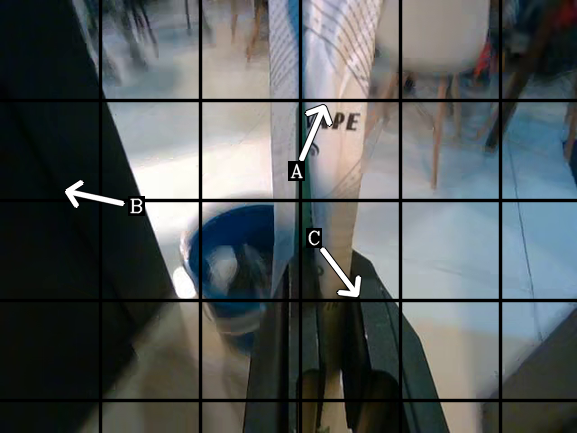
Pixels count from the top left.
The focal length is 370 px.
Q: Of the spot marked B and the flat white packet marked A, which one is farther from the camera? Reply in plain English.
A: The spot marked B sits farther back.
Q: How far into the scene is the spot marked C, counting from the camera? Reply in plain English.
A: 0.078 m from the camera.
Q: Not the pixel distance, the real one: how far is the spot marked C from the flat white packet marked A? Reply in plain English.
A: Roughly 0.039 m in a straight line.
